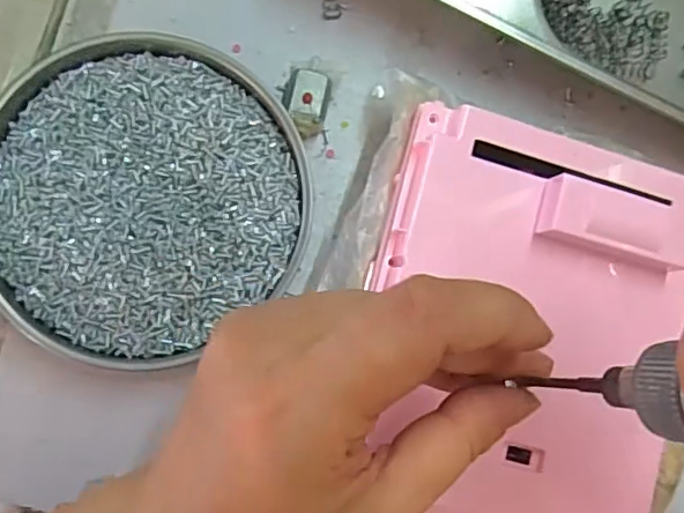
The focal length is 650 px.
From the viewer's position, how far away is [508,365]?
0.186 m

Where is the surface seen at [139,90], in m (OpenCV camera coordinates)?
(-0.086, -0.071, 0.276)

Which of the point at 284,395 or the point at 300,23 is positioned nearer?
the point at 284,395

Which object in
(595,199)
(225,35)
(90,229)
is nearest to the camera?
(595,199)

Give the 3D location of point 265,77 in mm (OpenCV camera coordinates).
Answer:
(-36, -83, 301)

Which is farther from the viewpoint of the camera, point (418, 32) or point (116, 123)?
point (418, 32)

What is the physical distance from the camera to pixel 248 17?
0.992 feet

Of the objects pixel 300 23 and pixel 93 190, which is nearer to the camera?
pixel 93 190

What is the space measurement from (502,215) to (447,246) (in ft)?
0.082

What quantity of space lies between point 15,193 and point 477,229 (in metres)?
0.189

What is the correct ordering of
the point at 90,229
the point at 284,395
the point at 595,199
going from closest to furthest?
1. the point at 284,395
2. the point at 595,199
3. the point at 90,229

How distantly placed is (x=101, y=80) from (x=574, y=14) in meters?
0.221

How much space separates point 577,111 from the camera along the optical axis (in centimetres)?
31.7

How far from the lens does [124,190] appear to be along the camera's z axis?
0.277m

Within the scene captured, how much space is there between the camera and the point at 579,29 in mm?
312

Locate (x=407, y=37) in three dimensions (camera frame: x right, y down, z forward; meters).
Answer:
(0.031, -0.104, 0.307)

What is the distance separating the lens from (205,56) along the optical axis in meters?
0.279

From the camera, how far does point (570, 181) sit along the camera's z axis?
0.239 m

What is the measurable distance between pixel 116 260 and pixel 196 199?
43 millimetres

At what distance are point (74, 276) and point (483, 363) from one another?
17.1 centimetres

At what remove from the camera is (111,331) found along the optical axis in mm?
269

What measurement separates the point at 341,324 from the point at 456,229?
11.0 cm

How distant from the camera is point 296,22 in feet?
0.993
